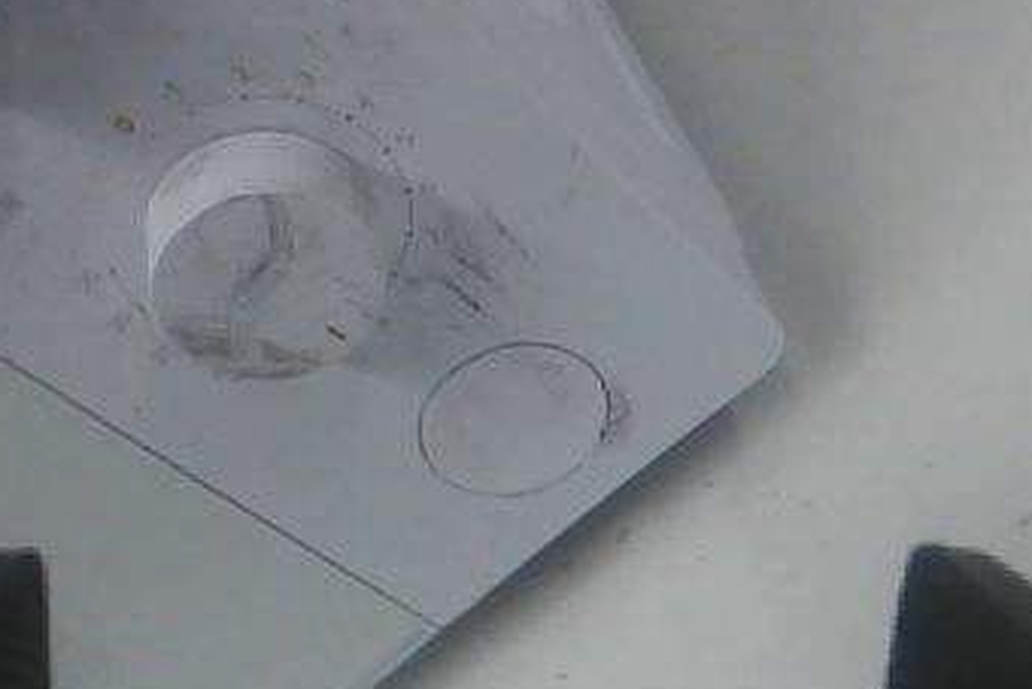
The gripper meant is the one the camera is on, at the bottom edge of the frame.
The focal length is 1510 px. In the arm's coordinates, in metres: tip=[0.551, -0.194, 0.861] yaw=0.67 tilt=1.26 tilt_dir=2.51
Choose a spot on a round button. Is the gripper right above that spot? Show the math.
Round button: pixel (514, 420)
Spot straight below the gripper: below the picture
Offset right in the picture ≈ -0.060 m
Offset up in the picture ≈ 0.113 m
Picture right, in the arm's axes = (cos(yaw), sin(yaw)) = (cos(0.67), sin(0.67)) = (0.784, 0.621)
Picture up, in the arm's axes = (-sin(yaw), cos(yaw)) = (-0.621, 0.784)
Move = offset right · picture right + offset up · picture up = -0.060 · (0.784, 0.621) + 0.113 · (-0.621, 0.784) = (-0.117, 0.051) m
New position = tip + move = (0.551, -0.194) + (-0.117, 0.051) = (0.434, -0.143) m
Distance to move = √((-0.117)² + 0.051²) = 0.128 m
Lined up (within 0.02 m)? 0.128 ≥ 0.02, so no
